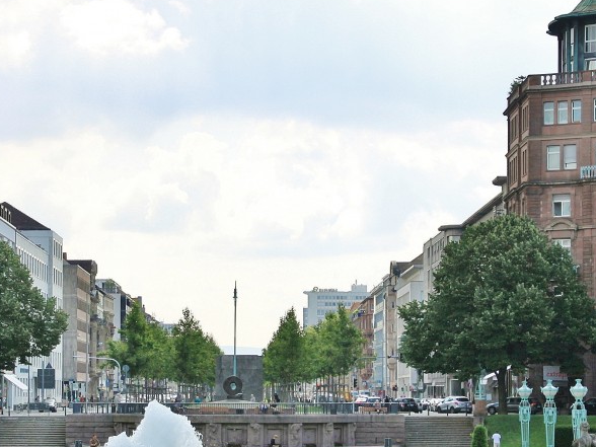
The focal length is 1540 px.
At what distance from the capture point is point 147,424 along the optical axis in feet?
94.2

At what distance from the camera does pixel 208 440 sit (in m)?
78.3

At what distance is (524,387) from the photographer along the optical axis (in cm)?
7193

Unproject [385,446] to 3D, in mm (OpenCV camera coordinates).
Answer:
(4507, 11473, 79502)

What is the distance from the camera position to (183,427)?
29078 millimetres

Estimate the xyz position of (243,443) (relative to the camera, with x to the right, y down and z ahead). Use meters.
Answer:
(-2.79, 11.31, 79.21)

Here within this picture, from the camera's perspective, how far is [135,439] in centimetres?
2904

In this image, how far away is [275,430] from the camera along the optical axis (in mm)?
79223

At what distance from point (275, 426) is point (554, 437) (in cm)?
1408

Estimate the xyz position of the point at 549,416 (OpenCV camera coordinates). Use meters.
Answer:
(11.51, 8.81, 71.01)

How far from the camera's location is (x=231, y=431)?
7894 cm

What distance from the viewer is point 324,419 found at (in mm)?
79212

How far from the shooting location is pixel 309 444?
79.5 meters
